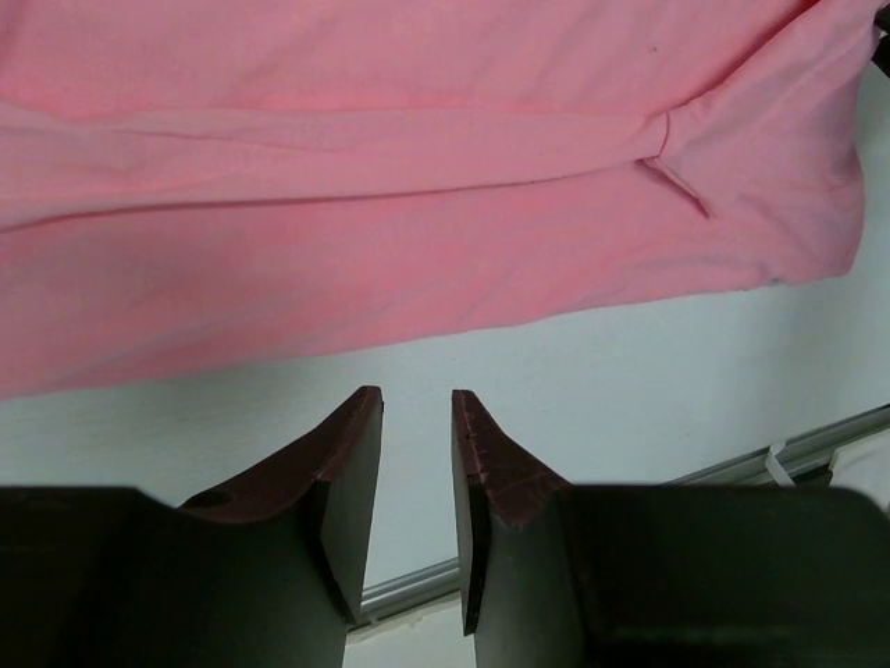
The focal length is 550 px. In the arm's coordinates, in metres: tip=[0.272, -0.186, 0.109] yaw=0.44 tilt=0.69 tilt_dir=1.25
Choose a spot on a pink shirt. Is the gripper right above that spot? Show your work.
Pink shirt: at (417, 181)
Going straight down, the gripper lands at: (308, 299)
Offset right in the picture ≈ 0.049 m
Offset up in the picture ≈ 0.045 m
Picture right, in the arm's axes = (cos(yaw), sin(yaw)) = (cos(0.44), sin(0.44)) = (0.905, 0.426)
Picture up, in the arm's axes = (-sin(yaw), cos(yaw)) = (-0.426, 0.905)
Move = offset right × picture right + offset up × picture up = 0.049 × (0.905, 0.426) + 0.045 × (-0.426, 0.905) = (0.025, 0.062) m
Goal = tip + move = (0.272, -0.186) + (0.025, 0.062) = (0.297, -0.124) m
Distance to move = √(0.025² + 0.062²) = 0.067 m
Lined up (within 0.02 m)? 0.067 ≥ 0.02, so no
